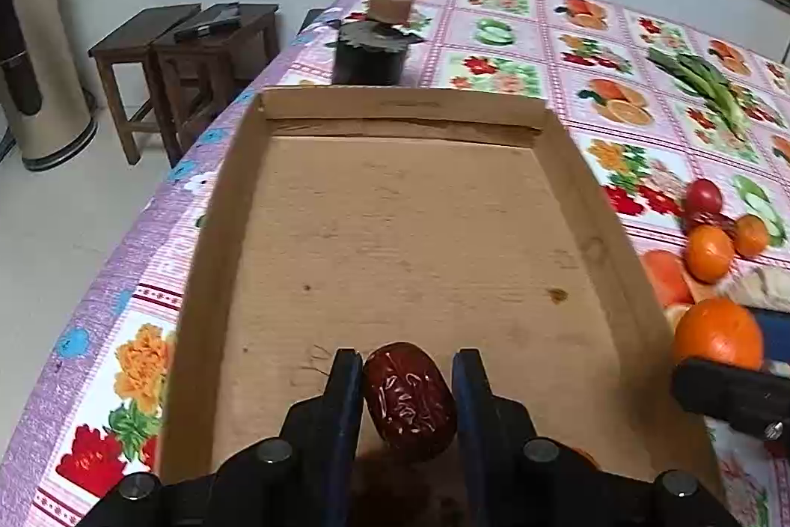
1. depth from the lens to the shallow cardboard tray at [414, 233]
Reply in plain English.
Roughly 0.256 m from the viewpoint.
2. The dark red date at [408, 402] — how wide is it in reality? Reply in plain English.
About 0.021 m.
